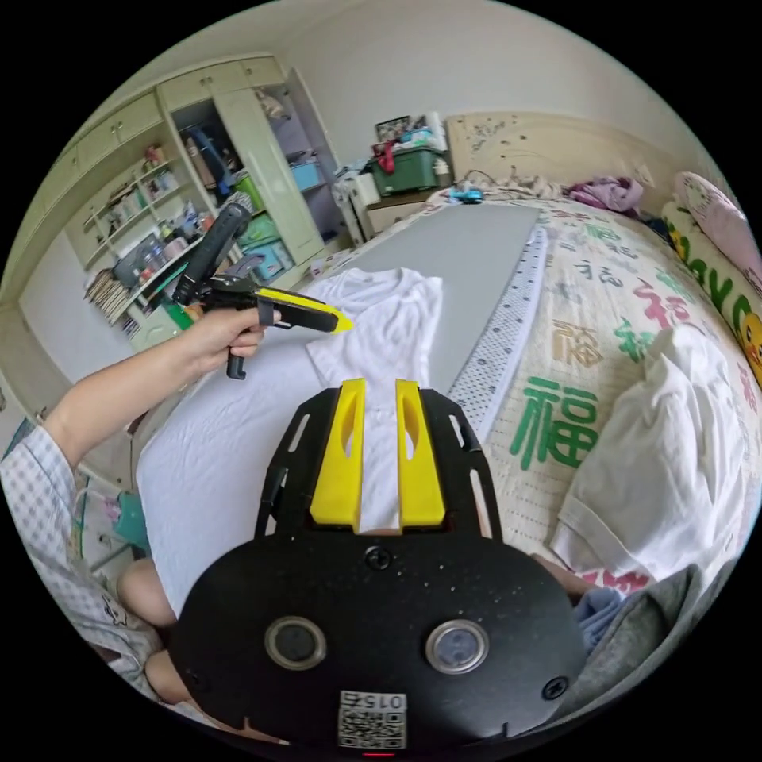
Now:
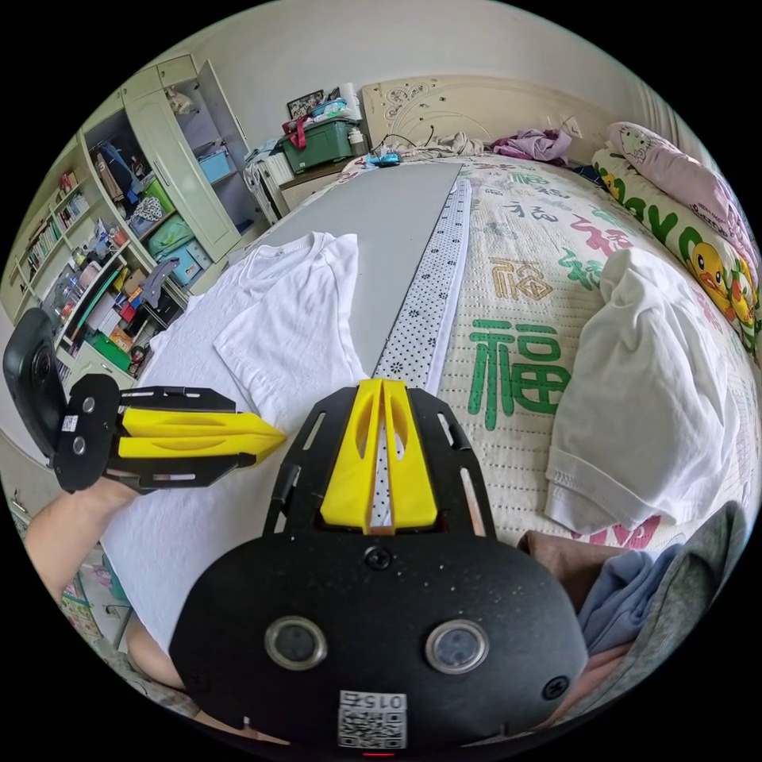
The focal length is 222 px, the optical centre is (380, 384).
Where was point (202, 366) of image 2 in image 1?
[291, 363]
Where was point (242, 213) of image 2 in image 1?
[327, 224]
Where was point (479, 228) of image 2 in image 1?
[549, 288]
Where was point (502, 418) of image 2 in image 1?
[534, 463]
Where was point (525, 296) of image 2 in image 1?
[577, 362]
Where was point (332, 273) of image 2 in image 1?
[418, 311]
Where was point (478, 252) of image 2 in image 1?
[544, 313]
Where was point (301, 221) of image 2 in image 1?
[388, 249]
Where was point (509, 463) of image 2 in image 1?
[532, 499]
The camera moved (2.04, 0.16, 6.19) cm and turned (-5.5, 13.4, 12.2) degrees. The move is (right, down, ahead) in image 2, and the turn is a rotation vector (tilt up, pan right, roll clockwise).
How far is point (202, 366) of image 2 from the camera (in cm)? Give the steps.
In image 1: (291, 363)
Lens distortion: too large to triangulate
Depth by eye: about 31.0 cm
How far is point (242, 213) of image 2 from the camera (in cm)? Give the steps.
In image 1: (327, 224)
Lens distortion: too large to triangulate
Depth by eye: about 218.1 cm
